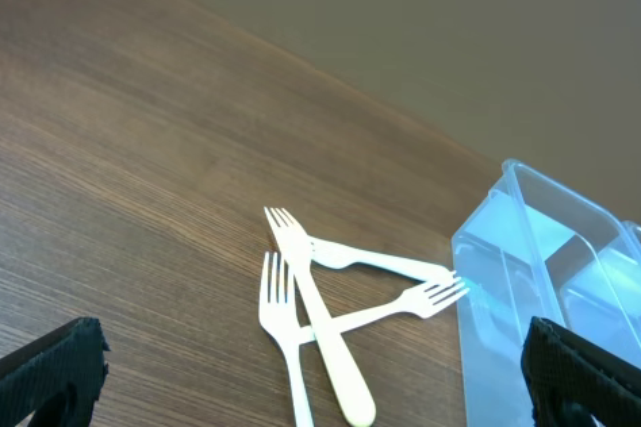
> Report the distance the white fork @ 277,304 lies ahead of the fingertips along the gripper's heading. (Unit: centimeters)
Something like 15 cm.
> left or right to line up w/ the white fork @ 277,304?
I'd say left.
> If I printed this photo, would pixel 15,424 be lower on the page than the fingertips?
Yes.
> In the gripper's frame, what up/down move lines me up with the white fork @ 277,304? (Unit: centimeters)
Shift 13 cm down.
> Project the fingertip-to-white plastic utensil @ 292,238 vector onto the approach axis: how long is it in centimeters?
20 cm in the pointing direction.
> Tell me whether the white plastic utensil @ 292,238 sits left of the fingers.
Yes
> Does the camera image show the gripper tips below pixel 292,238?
Yes.
